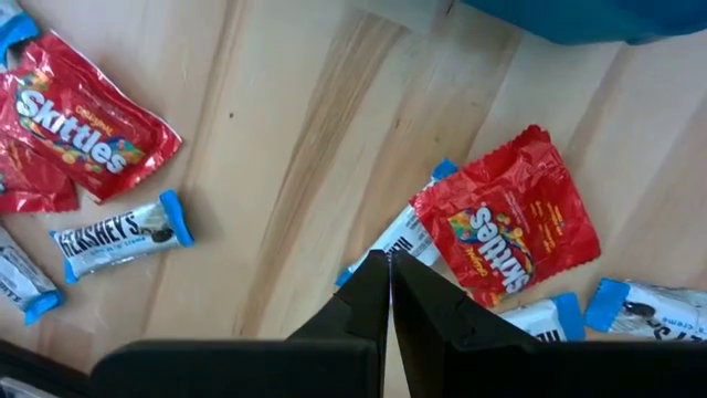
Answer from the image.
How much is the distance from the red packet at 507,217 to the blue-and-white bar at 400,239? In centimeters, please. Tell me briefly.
Between the red packet at 507,217 and the blue-and-white bar at 400,239, the distance is 5.4 cm.
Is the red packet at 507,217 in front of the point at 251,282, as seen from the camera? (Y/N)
Y
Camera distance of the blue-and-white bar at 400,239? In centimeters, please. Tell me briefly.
In this image, the depth of the blue-and-white bar at 400,239 is roughly 18.9 cm.
